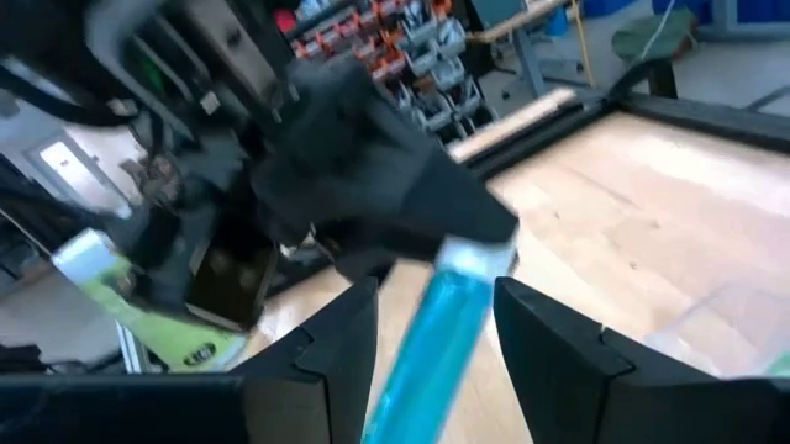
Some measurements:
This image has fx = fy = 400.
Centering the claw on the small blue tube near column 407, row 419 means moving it 1 centimetre left and 3 centimetres down.
